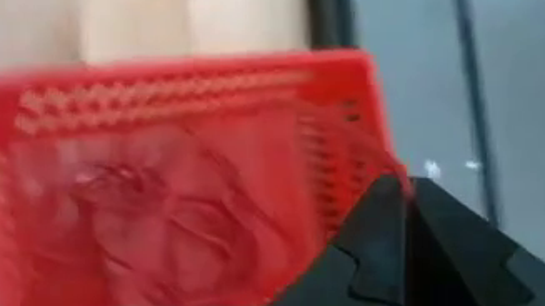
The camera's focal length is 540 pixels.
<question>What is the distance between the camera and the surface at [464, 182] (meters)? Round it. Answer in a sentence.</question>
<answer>Looking through the camera, the surface at [464, 182] is about 1.50 meters away.</answer>
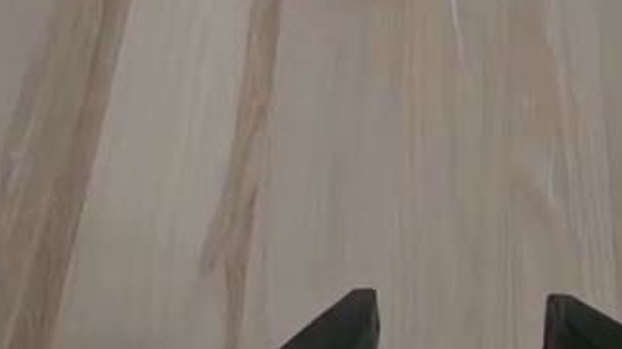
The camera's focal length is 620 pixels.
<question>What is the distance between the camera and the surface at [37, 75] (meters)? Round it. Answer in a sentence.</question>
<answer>Looking through the camera, the surface at [37, 75] is about 0.20 meters away.</answer>
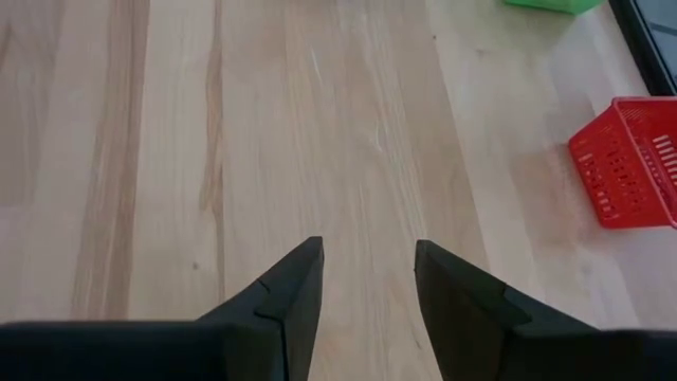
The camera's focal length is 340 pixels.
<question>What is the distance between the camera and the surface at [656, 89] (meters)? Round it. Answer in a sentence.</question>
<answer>Looking through the camera, the surface at [656, 89] is about 0.40 meters away.</answer>
